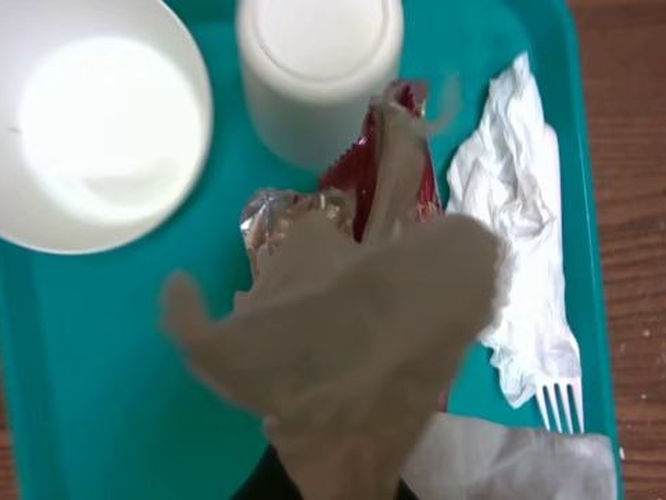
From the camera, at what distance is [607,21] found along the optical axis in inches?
9.33

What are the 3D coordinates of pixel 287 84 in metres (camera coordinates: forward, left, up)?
(0.149, 0.015, 0.055)

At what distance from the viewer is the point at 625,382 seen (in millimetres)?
247

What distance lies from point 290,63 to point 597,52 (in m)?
0.183

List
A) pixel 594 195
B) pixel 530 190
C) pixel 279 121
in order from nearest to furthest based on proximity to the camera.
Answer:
pixel 279 121 → pixel 530 190 → pixel 594 195

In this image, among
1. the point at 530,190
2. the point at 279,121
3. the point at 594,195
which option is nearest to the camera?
the point at 279,121

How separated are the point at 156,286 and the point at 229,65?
12.0 cm

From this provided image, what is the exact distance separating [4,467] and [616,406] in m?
0.334

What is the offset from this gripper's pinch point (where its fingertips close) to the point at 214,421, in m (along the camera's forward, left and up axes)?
(0.142, 0.061, -0.057)

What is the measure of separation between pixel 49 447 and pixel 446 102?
27.3 cm

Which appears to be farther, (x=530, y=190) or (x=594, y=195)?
(x=594, y=195)

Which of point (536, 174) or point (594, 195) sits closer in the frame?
point (536, 174)

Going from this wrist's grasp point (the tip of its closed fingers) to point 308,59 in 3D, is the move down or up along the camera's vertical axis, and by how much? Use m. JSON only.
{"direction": "up", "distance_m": 0.097}

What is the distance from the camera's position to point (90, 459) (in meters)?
0.235

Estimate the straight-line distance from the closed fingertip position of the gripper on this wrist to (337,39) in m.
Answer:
0.116

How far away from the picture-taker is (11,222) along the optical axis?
0.186 metres

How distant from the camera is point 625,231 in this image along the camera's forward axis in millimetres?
243

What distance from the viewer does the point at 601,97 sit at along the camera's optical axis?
23.9 centimetres

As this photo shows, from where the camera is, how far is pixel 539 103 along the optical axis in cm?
21.8

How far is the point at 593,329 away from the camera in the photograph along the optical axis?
0.227 meters

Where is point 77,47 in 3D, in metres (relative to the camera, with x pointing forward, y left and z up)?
(0.217, 0.125, 0.099)

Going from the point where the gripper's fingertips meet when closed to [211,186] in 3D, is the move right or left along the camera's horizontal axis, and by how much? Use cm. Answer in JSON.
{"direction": "left", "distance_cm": 6.0}

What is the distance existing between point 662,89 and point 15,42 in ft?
1.047

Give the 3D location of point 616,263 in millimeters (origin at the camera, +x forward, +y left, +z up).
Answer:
(243, -153, -7)

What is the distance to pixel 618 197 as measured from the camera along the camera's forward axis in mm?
242

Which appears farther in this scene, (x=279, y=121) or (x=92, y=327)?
(x=92, y=327)

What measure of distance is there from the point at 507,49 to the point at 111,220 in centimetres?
21.7
